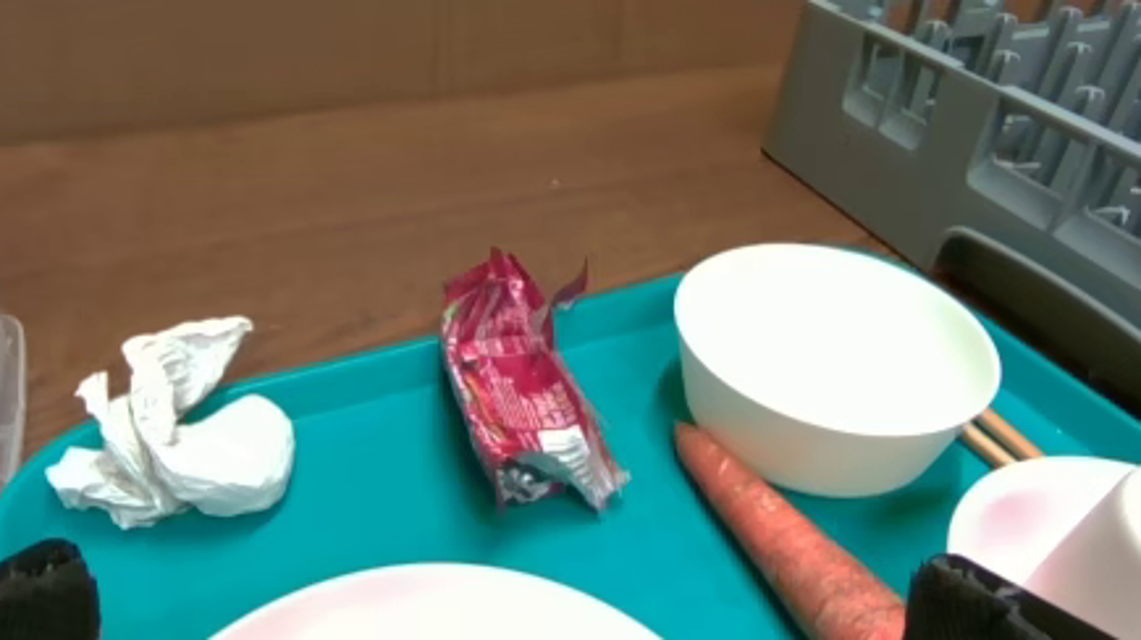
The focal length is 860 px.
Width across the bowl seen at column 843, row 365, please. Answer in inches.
4.5 inches
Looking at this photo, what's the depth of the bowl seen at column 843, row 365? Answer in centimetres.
34.6 centimetres
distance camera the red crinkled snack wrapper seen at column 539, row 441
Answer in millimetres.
324 millimetres
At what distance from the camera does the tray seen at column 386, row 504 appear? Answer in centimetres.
31.1 centimetres
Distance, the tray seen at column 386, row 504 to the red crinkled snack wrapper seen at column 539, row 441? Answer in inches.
2.4 inches
